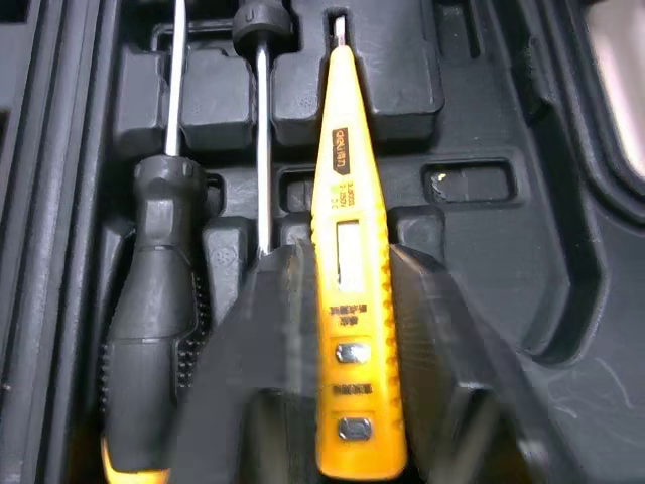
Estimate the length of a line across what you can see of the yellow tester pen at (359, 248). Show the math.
Actual size ≈ 1.9 cm
Opposite edges: (315, 250), (389, 248)
Apparent size = √((389 − 315)² + (250 − 248)²) = 74 px
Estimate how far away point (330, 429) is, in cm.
8.6
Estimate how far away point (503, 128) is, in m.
0.132
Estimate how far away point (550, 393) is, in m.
0.099
